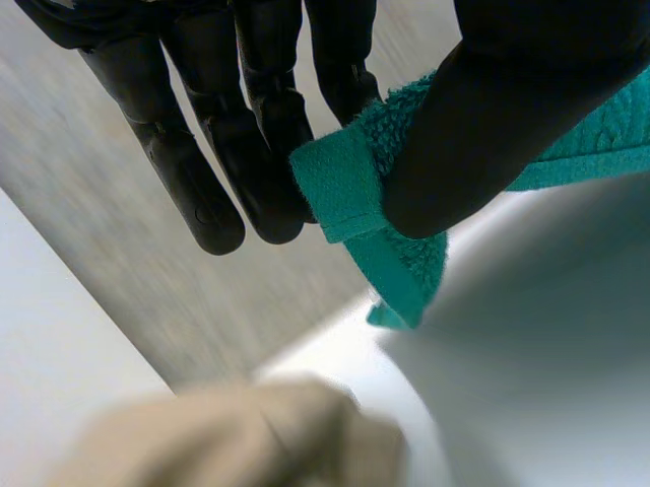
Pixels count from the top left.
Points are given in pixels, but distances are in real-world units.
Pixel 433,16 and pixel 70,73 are 50.4 centimeters apart.
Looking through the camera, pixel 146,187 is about 55.9 centimeters away.
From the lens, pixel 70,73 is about 52.4 centimeters away.
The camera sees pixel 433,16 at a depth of 56.7 centimeters.
